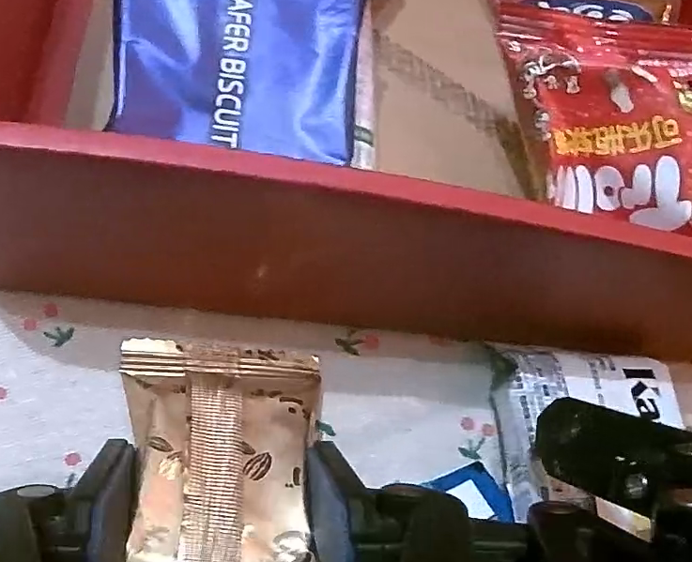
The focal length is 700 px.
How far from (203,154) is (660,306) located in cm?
12.9

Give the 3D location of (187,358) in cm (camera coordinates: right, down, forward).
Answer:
(-3.5, 1.7, 15.3)

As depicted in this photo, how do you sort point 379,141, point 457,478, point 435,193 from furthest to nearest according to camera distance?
point 379,141 → point 457,478 → point 435,193

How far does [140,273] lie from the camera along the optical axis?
0.520 ft

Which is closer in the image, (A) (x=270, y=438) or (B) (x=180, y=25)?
(A) (x=270, y=438)

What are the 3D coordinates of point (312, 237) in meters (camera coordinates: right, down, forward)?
(-0.007, -0.009, 0.144)

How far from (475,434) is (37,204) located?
130mm

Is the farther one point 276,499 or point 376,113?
point 376,113

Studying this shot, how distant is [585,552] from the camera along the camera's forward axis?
0.283 feet

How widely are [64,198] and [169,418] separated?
0.053 m

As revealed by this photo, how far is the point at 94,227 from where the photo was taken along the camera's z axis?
13.8cm

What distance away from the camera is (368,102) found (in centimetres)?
20.2

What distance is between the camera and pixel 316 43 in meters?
0.183

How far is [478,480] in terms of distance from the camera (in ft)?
0.606

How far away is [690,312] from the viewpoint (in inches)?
7.24

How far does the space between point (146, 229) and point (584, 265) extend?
0.098 m

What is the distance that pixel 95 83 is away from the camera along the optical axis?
0.198 meters

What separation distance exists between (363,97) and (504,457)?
109 mm

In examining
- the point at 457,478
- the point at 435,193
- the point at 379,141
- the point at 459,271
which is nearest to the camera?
the point at 435,193

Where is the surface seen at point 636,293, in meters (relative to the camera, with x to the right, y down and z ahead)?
(0.075, 0.003, 0.170)

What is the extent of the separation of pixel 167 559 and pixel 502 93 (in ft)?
0.646

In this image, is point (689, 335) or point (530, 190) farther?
point (530, 190)

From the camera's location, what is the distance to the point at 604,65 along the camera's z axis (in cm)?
20.1
